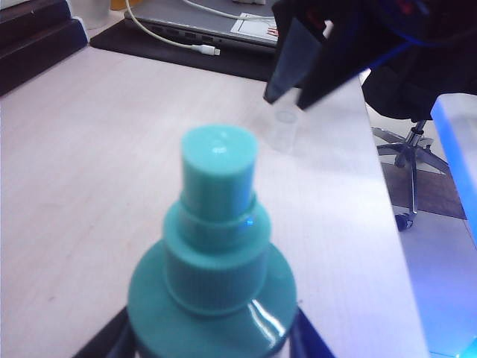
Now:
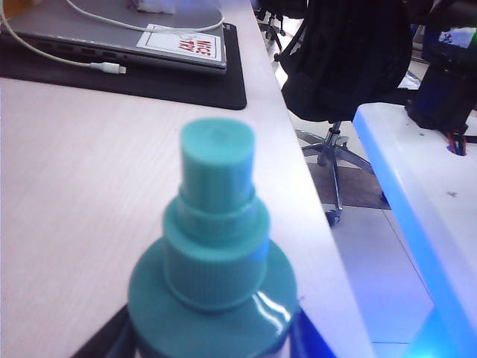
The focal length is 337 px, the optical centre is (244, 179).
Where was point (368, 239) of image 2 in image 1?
[442, 248]
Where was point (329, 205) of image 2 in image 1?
[402, 208]
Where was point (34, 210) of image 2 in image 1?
[148, 150]
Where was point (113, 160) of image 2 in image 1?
[206, 122]
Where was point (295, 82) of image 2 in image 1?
[377, 76]
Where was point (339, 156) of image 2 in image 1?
[420, 159]
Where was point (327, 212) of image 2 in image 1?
[399, 215]
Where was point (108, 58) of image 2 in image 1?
[206, 41]
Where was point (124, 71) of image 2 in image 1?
[218, 53]
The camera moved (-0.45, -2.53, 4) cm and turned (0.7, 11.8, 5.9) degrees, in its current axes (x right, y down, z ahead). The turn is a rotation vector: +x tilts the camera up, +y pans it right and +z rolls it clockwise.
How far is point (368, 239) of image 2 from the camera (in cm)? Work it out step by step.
Same point in image 1: (442, 248)
Lens distortion: small
Corrected for the turn = (442, 248) rotated by (-0.7, -11.8, -5.9) degrees = (364, 230)
Parallax in y = 230 - 239 = -9 px, too small to triangulate
Estimated depth ≈ 126.6 cm
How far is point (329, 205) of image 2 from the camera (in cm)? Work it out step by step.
Same point in image 1: (402, 208)
Lens distortion: small
Corrected for the turn = (402, 208) rotated by (-0.7, -11.8, -5.9) degrees = (326, 198)
Parallax in y = 198 - 205 = -7 px, too small to triangulate
Estimated depth ≈ 133.7 cm
